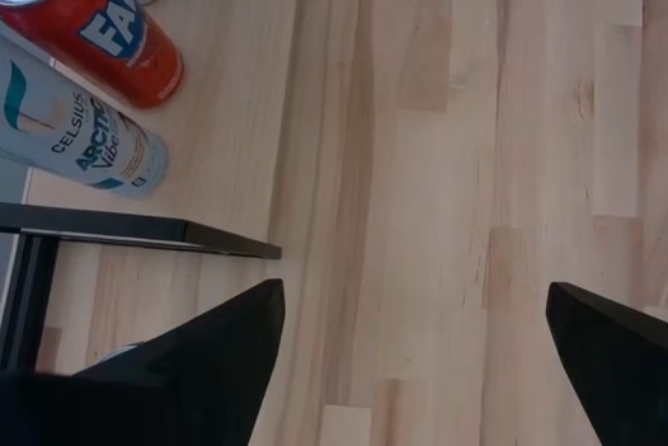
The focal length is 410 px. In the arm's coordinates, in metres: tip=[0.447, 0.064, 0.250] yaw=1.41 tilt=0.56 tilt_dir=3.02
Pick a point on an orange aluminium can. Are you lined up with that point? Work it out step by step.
Orange aluminium can: at (100, 36)
Spot straight below the gripper: (411, 317)
Error right in the picture ≈ -0.190 m
Error up in the picture ≈ 0.169 m
Picture right, in the arm's axes = (cos(yaw), sin(yaw)) = (cos(1.41), sin(1.41)) = (0.160, 0.987)
Picture up, in the arm's axes = (-sin(yaw), cos(yaw)) = (-0.987, 0.160)
Move = error right × picture right + error up × picture up = -0.190 × (0.160, 0.987) + 0.169 × (-0.987, 0.160) = (-0.197, -0.160) m
New position = tip + move = (0.447, 0.064) + (-0.197, -0.160) = (0.250, -0.096) m
Distance to move = √((-0.197)² + (-0.160)²) = 0.254 m
Lined up (within 0.02 m)? 0.254 ≥ 0.02, so no
